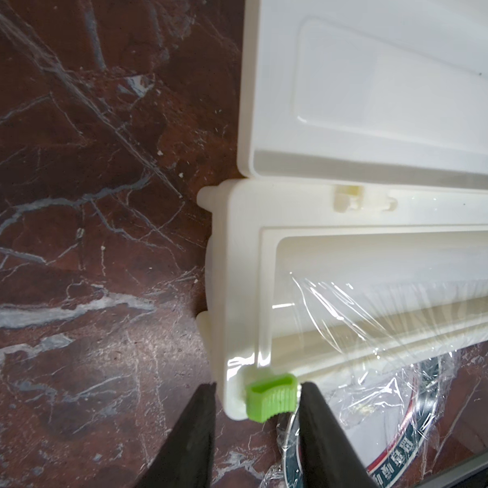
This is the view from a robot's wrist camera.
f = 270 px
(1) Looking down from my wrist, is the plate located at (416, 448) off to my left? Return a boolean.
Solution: false
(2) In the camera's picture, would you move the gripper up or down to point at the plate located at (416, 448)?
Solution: down
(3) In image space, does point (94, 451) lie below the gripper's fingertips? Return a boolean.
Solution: true
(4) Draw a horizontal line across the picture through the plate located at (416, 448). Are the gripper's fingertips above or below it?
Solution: above
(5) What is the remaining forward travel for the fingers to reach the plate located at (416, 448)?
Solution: 0.104 m
